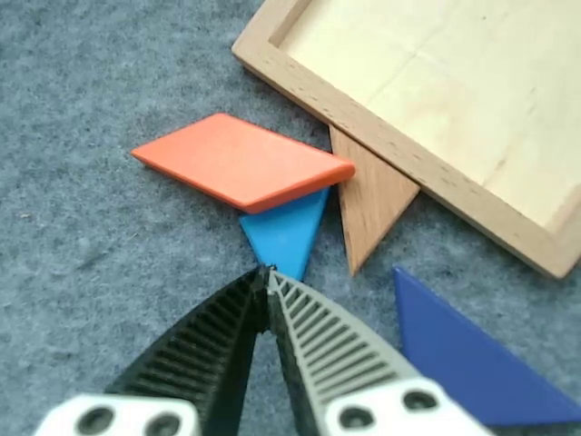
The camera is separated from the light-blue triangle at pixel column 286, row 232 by 125 millimetres.
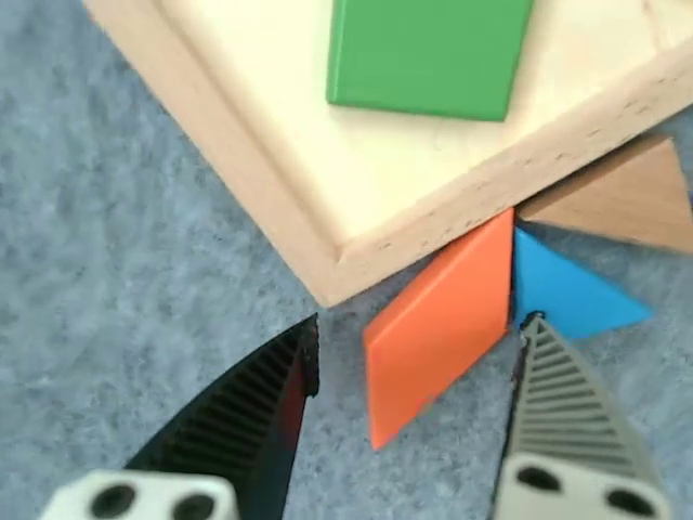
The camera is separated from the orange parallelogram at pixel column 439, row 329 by 115 millimetres.
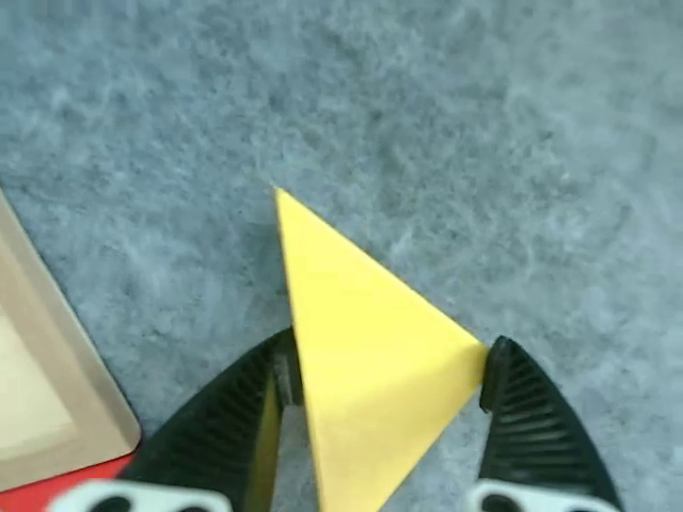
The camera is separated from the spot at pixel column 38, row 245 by 126 millimetres.
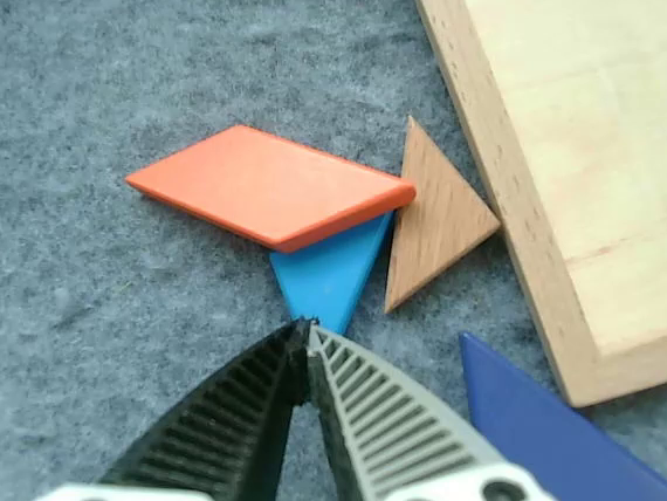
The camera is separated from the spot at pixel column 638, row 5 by 124 millimetres.
